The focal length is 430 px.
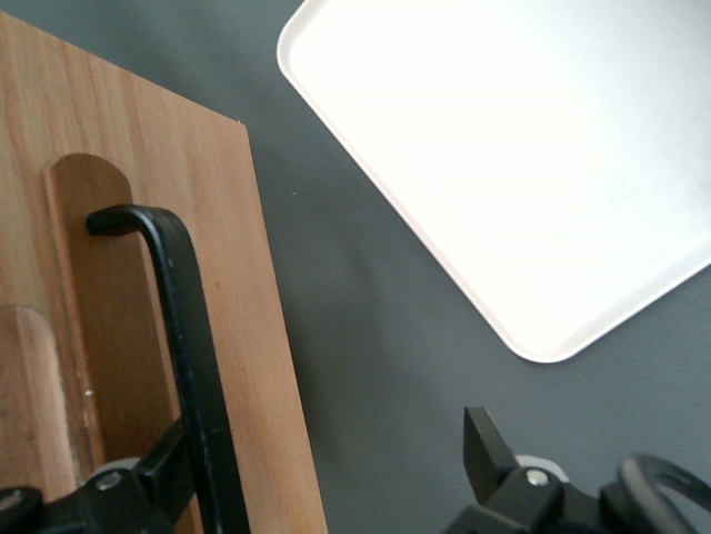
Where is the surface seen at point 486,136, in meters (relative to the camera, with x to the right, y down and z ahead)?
(0.103, -0.108, 0.352)

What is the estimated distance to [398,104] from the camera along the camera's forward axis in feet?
1.238

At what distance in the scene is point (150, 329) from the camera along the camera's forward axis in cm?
15.0

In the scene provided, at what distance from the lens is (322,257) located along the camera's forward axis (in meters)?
0.413

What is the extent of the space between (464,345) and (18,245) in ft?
1.037

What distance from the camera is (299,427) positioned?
22.7 centimetres

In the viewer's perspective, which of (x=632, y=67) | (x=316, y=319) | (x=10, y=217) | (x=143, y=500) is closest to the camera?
(x=143, y=500)

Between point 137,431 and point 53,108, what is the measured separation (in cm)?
11.3

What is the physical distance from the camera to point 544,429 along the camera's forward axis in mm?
346

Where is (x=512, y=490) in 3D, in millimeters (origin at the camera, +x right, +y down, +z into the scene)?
(33, 48, 92)

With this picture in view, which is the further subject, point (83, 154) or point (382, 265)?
point (382, 265)

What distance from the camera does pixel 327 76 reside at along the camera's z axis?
0.401m

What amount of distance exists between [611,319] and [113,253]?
0.333 meters

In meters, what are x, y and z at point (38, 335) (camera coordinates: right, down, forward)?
(-0.096, 0.020, 0.126)

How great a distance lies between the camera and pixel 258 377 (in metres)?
0.206

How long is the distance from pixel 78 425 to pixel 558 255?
32.4cm

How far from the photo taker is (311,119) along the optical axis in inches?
16.17

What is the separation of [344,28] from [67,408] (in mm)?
383

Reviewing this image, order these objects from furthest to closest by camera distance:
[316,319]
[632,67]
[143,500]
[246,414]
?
[316,319]
[632,67]
[246,414]
[143,500]

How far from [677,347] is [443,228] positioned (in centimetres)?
19.4

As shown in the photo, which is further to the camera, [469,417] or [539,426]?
[539,426]

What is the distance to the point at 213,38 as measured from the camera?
1.473 feet

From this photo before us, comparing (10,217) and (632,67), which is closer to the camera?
(10,217)
